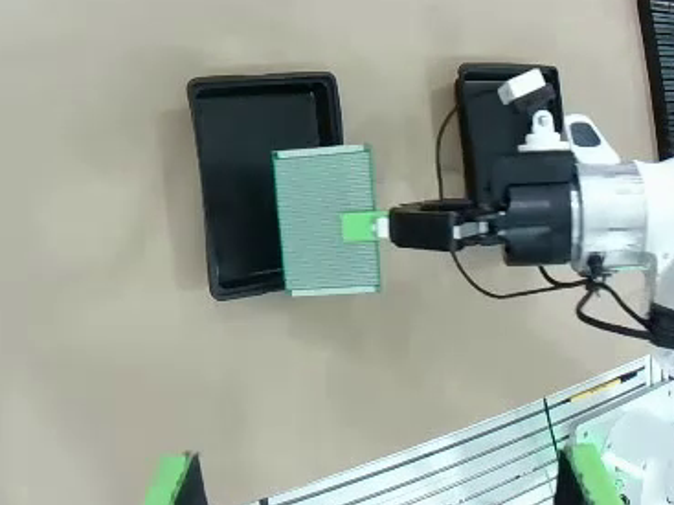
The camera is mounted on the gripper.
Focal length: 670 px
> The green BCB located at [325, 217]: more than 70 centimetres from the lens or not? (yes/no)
No
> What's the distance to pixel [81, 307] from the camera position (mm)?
542 millimetres
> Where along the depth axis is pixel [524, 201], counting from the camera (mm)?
467 millimetres
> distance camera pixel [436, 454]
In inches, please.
33.6 inches
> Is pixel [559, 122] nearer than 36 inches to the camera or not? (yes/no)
Yes
